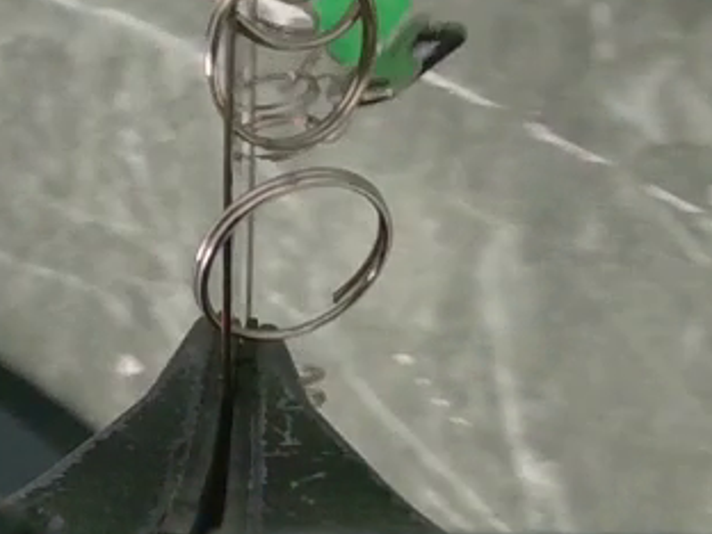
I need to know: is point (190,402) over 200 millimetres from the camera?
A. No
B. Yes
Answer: A
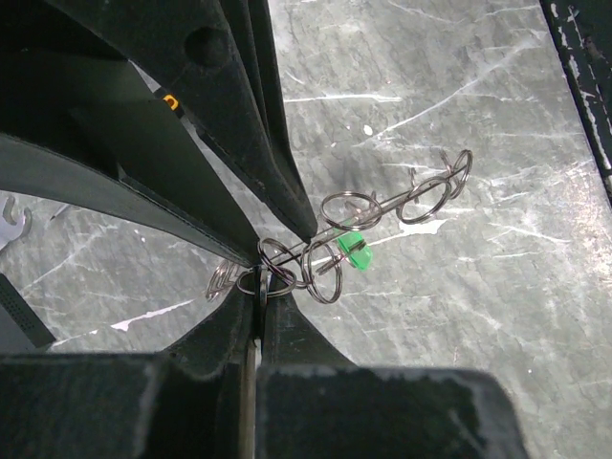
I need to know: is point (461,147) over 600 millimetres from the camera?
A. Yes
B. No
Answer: B
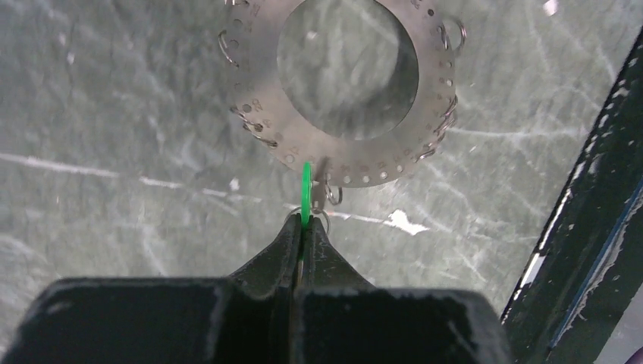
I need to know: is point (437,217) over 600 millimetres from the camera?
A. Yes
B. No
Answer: B
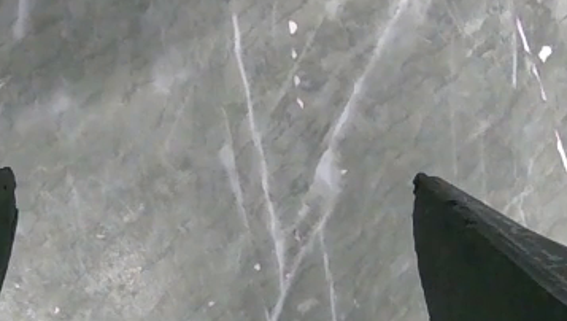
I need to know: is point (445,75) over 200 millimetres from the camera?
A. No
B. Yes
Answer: B
